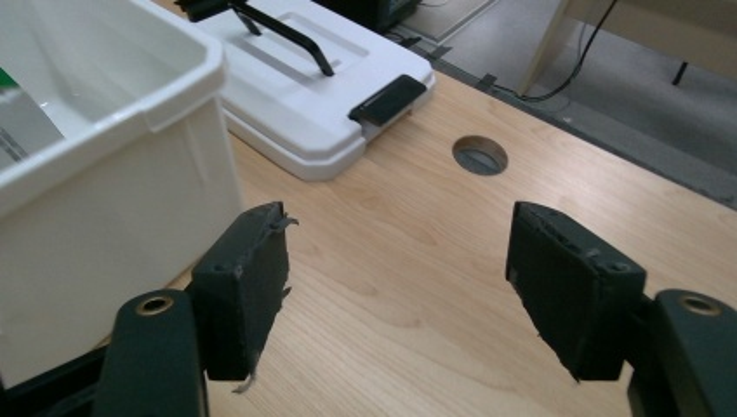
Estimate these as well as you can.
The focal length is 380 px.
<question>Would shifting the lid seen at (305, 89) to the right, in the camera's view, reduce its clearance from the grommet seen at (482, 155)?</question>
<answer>yes</answer>
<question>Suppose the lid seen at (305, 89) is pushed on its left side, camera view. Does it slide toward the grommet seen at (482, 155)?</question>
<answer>yes</answer>
